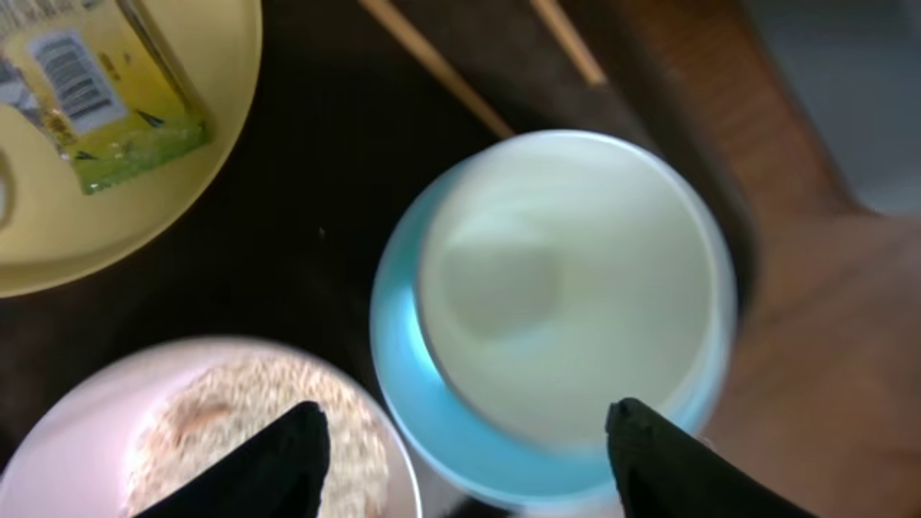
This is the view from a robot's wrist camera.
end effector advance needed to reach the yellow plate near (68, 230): 0.08 m
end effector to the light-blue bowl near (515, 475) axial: 0.03 m
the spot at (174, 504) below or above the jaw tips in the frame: below
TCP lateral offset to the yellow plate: left by 0.14 m
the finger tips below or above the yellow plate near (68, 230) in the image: below
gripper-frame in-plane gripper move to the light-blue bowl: right by 0.02 m; down by 0.06 m
